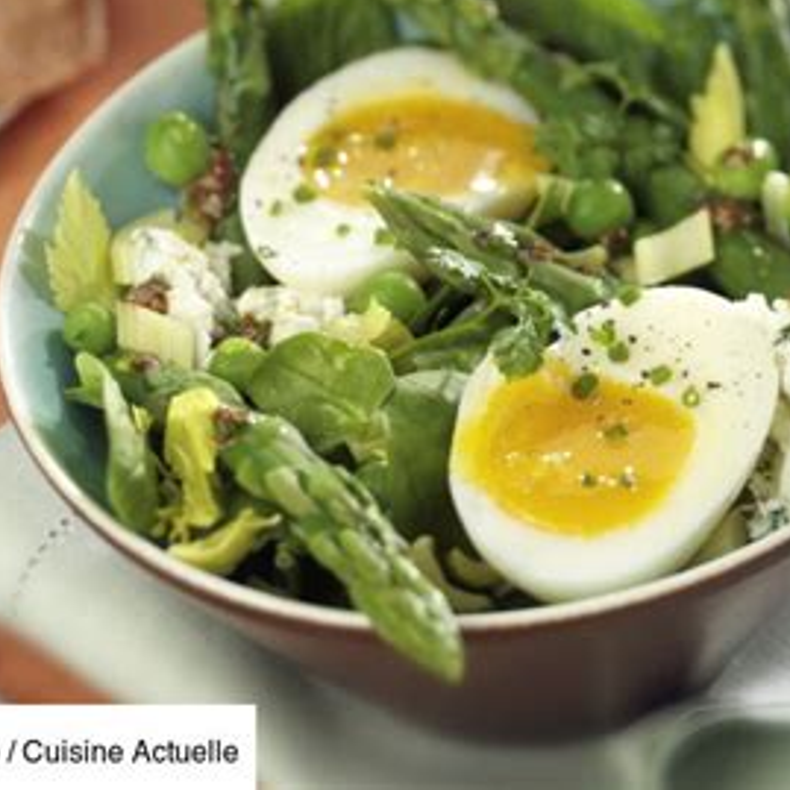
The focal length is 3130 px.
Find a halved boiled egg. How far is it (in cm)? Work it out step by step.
Position in the image: (615, 444)
Opposite edges: (480, 550), (765, 324)
Span in pixels = √((765 - 480)² + (550 - 324)²) = 364 px
True span ≈ 5.6 cm
Distance = focal length · true span / span in pixels = 3130 · 5.6 / 364 = 48.2 cm
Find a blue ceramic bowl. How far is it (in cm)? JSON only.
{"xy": [533, 641], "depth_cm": 45.8}
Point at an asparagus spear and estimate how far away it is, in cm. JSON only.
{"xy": [509, 57], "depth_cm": 54.8}
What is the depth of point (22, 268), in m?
0.50
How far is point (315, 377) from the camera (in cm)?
48.5
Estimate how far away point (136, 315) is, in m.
0.50
